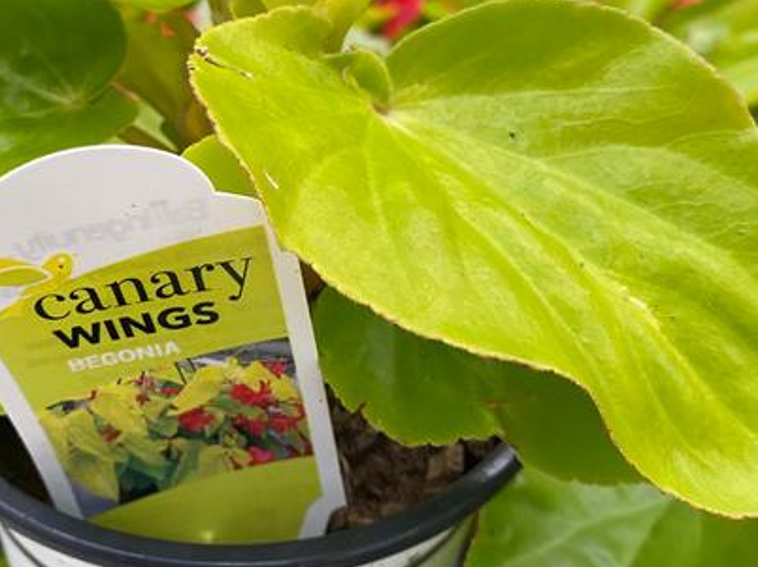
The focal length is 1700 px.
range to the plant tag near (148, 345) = 30.5 cm
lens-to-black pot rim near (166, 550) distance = 30.6 cm
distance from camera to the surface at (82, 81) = 34.8 cm
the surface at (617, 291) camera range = 28.5 cm
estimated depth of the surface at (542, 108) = 30.8 cm
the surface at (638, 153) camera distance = 30.0 cm
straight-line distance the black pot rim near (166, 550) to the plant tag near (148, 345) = 3.7 cm
